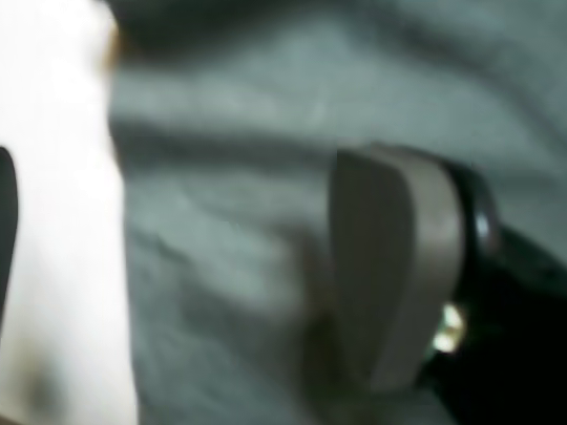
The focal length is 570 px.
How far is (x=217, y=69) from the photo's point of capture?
0.16 metres

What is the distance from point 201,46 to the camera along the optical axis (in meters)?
0.16

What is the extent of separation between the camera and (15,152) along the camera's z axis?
0.584 feet

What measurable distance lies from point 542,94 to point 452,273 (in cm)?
8.5

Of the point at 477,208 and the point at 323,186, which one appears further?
the point at 323,186

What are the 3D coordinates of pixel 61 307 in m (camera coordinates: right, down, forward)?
(-0.075, 0.032, 0.183)

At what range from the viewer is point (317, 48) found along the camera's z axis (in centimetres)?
15.4

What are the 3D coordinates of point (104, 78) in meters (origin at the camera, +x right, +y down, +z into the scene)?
(-0.055, -0.041, 0.168)

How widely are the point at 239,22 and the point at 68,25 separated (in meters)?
0.06

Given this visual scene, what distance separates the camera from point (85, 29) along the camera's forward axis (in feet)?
0.55

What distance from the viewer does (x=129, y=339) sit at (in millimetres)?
179

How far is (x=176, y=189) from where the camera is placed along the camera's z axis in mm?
167

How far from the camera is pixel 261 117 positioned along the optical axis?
0.16 m

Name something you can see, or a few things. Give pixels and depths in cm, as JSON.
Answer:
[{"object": "t-shirt", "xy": [442, 43], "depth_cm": 14.7}]

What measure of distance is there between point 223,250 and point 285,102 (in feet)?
0.15

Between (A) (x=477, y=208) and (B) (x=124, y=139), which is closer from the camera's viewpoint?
(A) (x=477, y=208)

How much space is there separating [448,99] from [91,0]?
105 mm
